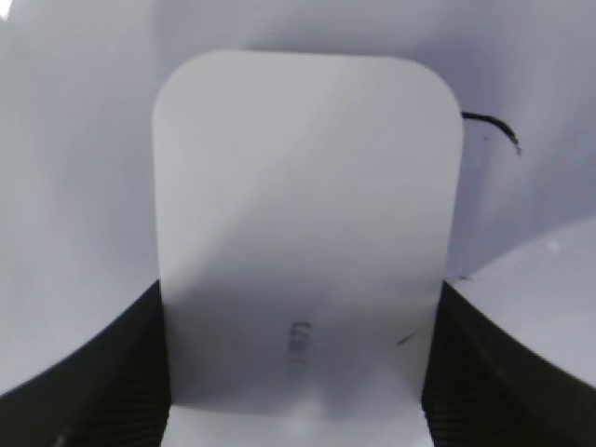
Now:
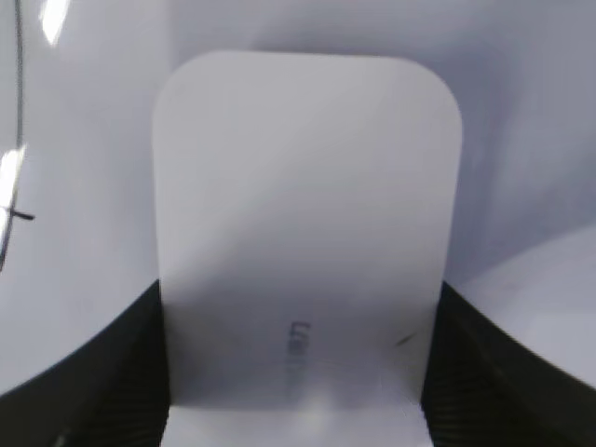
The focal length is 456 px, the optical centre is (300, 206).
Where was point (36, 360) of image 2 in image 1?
[32, 326]
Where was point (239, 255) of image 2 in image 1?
[286, 227]
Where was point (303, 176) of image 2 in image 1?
[360, 153]
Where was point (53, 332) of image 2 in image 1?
[55, 297]
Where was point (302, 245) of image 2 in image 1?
[349, 221]
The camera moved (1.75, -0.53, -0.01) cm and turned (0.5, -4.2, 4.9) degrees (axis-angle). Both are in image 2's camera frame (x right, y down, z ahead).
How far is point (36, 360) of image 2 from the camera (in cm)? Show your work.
Match in image 1: (32, 326)
Lens distortion: small
Corrected for the turn = (32, 326) rotated by (-0.5, 4.2, -4.9) degrees = (85, 346)
Parallax in x = 85 − 36 = 49 px
Pixels from centre = 85 − 300 = -215 px
Depth = (focal length × move right − pixels from centre × move ahead) ÷ parallax = (456 × 1.75 − (-215) × (-0.01)) ÷ 49 = (798 − 2.15) ÷ 49 = 795.85 ÷ 49 = 16.2 cm
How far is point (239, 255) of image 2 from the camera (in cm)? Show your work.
Match in image 1: (286, 227)
Lens distortion: small
Corrected for the turn = (286, 227) rotated by (-0.5, 4.2, -4.9) degrees = (321, 231)
Parallax in x = 321 − 239 = 82 px
Pixels from centre = 321 − 300 = 21 px
Depth = (focal length × move right − pixels from centre × move ahead) ÷ parallax = (456 × 1.75 − 21 × (-0.01)) ÷ 82 = (798 − (-0.21)) ÷ 82 = 798.21 ÷ 82 = 9.7 cm
